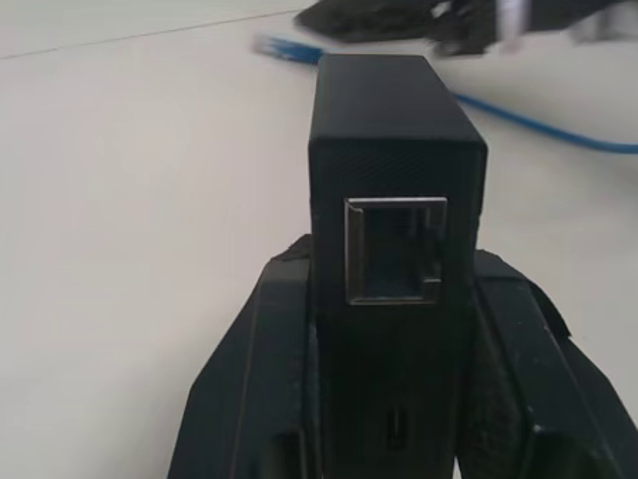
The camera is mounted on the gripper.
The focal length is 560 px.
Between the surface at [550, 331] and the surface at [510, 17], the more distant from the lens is the surface at [510, 17].
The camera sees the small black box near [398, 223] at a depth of 6.7 cm.
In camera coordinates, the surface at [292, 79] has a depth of 30.8 cm.
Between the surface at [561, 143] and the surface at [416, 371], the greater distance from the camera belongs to the surface at [561, 143].
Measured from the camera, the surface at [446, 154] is 6.4 cm away.
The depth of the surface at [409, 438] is 7.7 cm.
